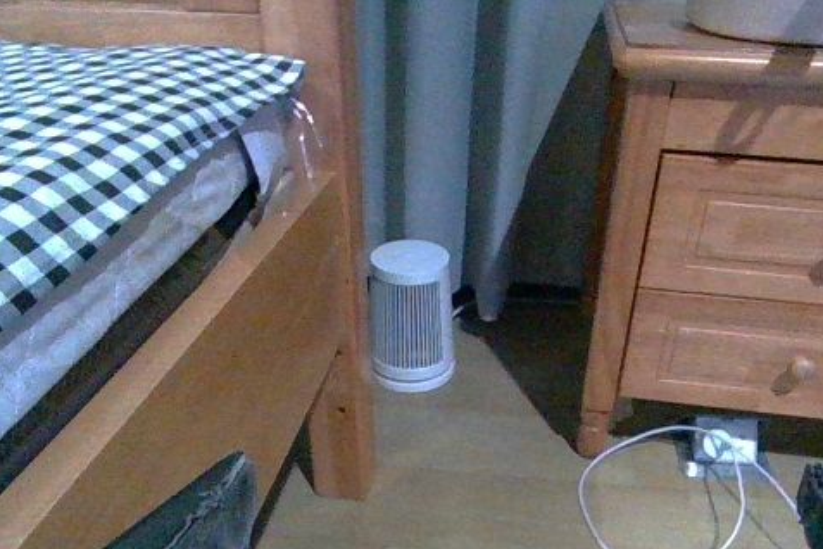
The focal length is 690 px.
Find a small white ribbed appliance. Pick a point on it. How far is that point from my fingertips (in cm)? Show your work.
Where the fingertips would meet: at (525, 483), depth ≈ 10.2 cm
Small white ribbed appliance: at (411, 318), depth ≈ 95.5 cm
Ahead = object depth − fingertip depth = 95.5 − 10.2 = 85.3 cm
Right of the fingertips ≈ -8.3 cm
Down from the fingertips ≈ -4.9 cm
Straight-line distance = √(ahead² + right² + down²) = √(85.3² + (-8.3)² + (-4.9)²) = 85.8 cm
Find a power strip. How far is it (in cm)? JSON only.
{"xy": [723, 442], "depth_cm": 88.7}
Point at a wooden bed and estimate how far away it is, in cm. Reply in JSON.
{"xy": [192, 384], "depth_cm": 35.6}
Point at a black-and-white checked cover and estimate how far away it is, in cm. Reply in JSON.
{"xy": [54, 123], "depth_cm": 33.7}
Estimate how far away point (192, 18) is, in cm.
53.8
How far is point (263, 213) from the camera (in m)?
0.503
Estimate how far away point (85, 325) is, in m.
0.300
